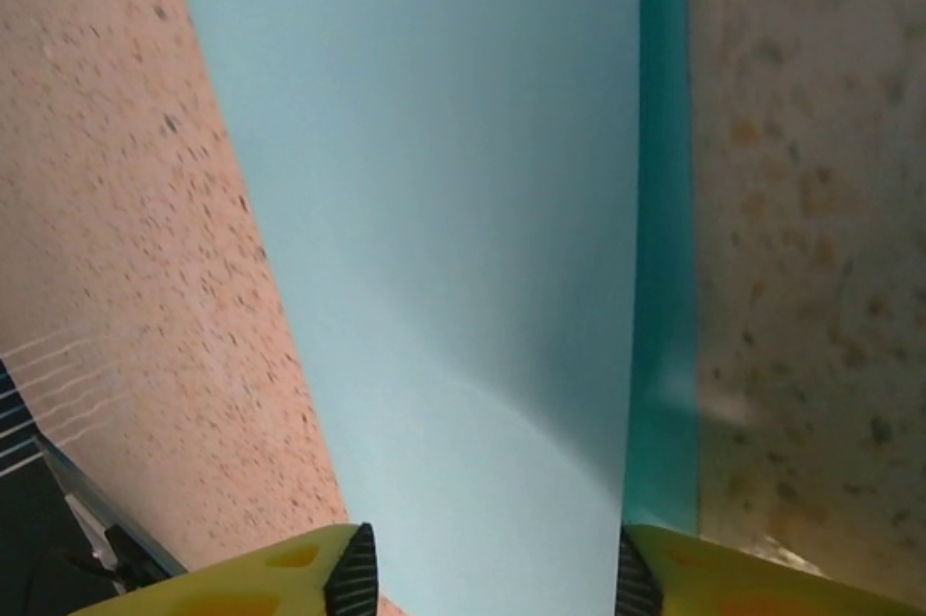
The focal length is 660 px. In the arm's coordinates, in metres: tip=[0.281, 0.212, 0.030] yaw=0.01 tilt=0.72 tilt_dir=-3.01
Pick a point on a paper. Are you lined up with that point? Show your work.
Paper: pixel (445, 221)
Spot straight below the gripper: (581, 468)
Error right in the picture ≈ -0.028 m
Error up in the picture ≈ 0.036 m
Picture right, in the arm's axes = (cos(yaw), sin(yaw)) = (cos(0.01), sin(0.01)) = (1.000, 0.010)
Picture up, in the arm's axes = (-sin(yaw), cos(yaw)) = (-0.010, 1.000)
Move = error right × picture right + error up × picture up = -0.028 × (1.000, 0.010) + 0.036 × (-0.010, 1.000) = (-0.028, 0.036) m
New position = tip + move = (0.281, 0.212) + (-0.028, 0.036) = (0.253, 0.248) m
Length of the move = √((-0.028)² + 0.036²) = 0.046 m
Lined up (within 0.02 m)? 0.046 ≥ 0.02, so no
